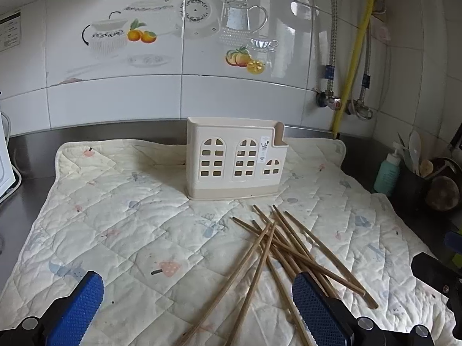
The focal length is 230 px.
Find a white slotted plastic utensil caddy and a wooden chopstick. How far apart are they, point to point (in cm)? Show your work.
White slotted plastic utensil caddy: pixel (234, 156), depth ~ 39.7 cm
Wooden chopstick: pixel (270, 238), depth ~ 32.4 cm
Gap across the image ~ 13.9 cm
Depth gap = 39.7 - 32.4 = 7.3 cm
Distance = sqrt(gap across the image**2 + depth gap**2) = sqrt(13.9**2 + 7.3**2) = 15.7 cm
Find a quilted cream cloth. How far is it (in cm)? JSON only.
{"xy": [116, 214], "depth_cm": 37.7}
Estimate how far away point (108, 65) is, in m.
0.43
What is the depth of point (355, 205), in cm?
44.4
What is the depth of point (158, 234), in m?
0.34
